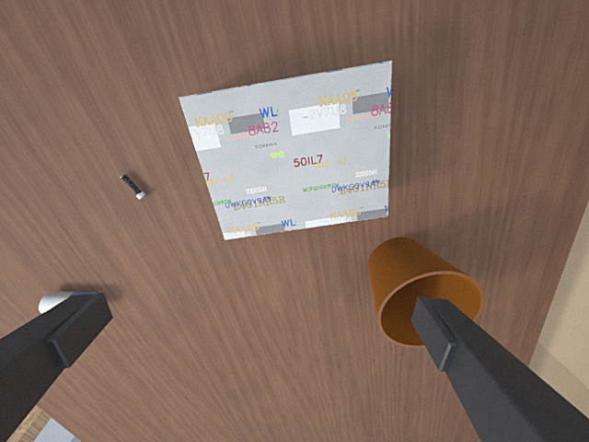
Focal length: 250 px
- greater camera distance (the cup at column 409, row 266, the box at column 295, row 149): the cup
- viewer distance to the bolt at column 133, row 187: 9 in
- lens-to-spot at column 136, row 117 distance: 8 in
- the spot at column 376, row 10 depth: 7 in
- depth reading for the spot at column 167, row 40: 7 in
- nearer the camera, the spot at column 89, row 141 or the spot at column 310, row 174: the spot at column 310, row 174
